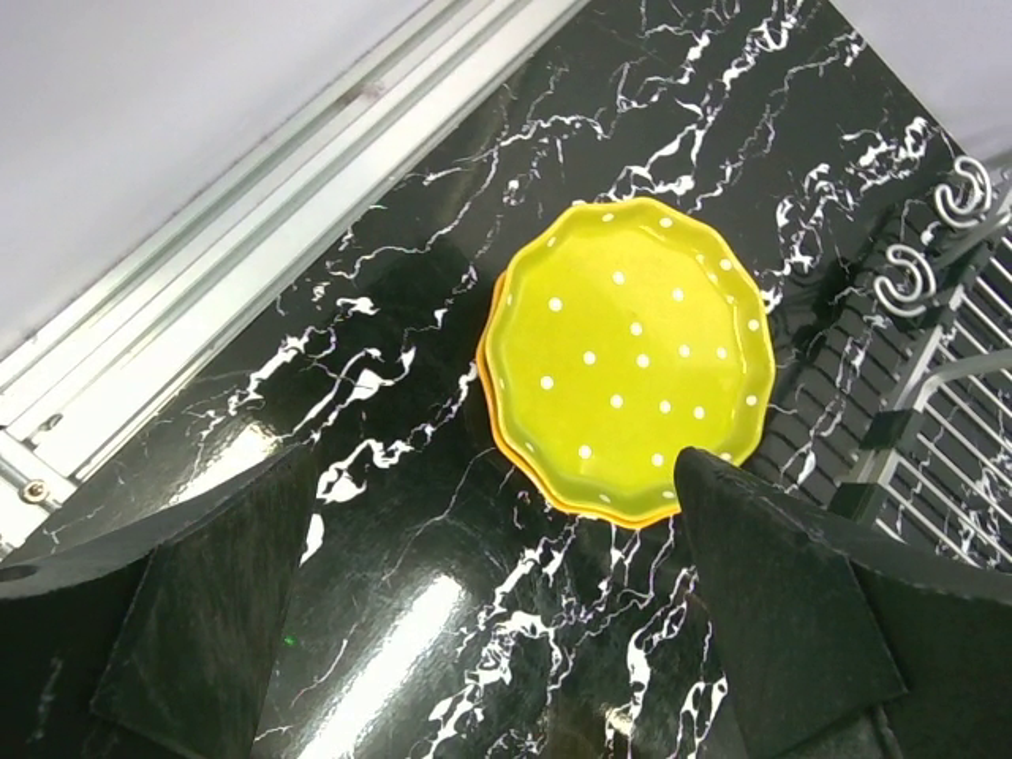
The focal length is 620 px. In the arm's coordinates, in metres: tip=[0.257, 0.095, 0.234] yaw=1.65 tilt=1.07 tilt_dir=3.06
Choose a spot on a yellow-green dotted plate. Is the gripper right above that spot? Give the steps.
Yellow-green dotted plate: pixel (630, 351)
Where the gripper would land: (393, 481)
Offset right in the image ≈ 0.139 m
Offset up in the image ≈ 0.082 m
Image right, in the arm's axes = (cos(yaw), sin(yaw)) = (cos(1.65), sin(1.65)) = (-0.079, 0.997)
Image up, in the arm's axes = (-sin(yaw), cos(yaw)) = (-0.997, -0.079)
Move = offset right × image right + offset up × image up = 0.139 × (-0.079, 0.997) + 0.082 × (-0.997, -0.079) = (-0.093, 0.132) m
Goal = tip + move = (0.257, 0.095) + (-0.093, 0.132) = (0.164, 0.227) m
Length of the move = √((-0.093)² + 0.132²) = 0.161 m
Lined up (within 0.02 m)? 0.161 ≥ 0.02, so no
